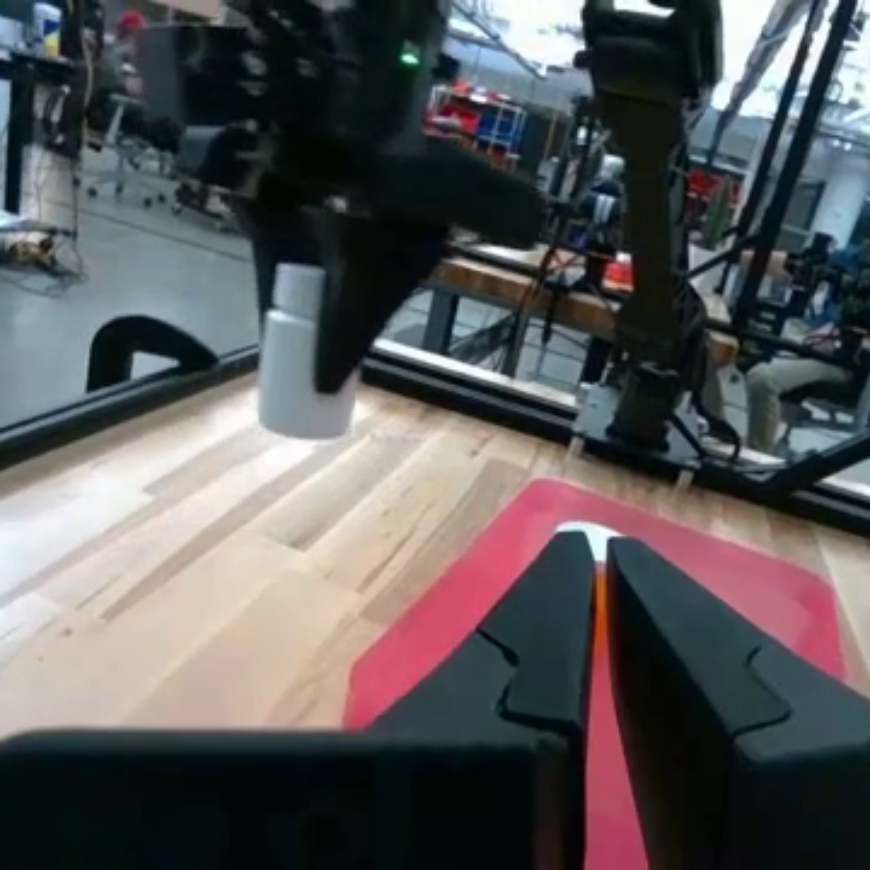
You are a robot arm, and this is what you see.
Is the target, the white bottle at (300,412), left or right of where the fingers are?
left

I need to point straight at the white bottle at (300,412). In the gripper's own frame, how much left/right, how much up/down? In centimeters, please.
11.1 left, 4.6 down

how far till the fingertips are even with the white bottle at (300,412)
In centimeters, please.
22.2

